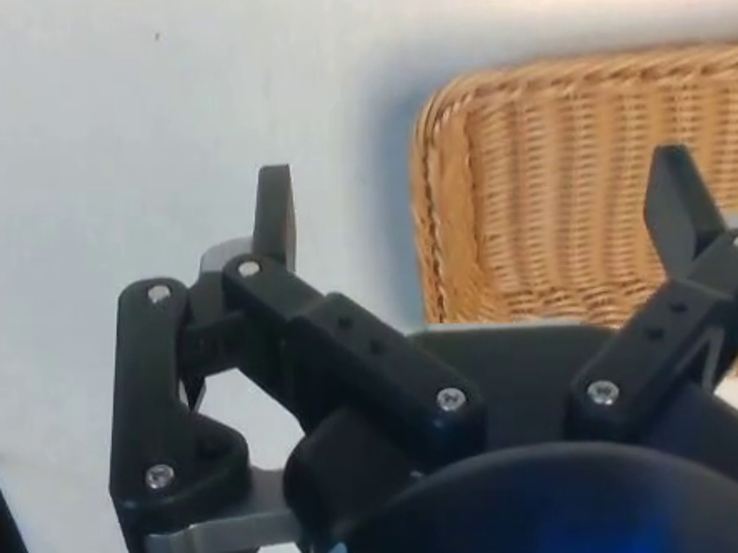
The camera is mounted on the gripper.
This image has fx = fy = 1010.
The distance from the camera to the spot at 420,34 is 49.0 centimeters.
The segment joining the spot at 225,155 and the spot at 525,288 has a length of 18.2 centimeters.
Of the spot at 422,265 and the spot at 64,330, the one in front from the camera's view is the spot at 422,265.
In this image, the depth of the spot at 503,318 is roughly 57.3 centimeters.
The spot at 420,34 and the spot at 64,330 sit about 28.1 centimeters from each other.
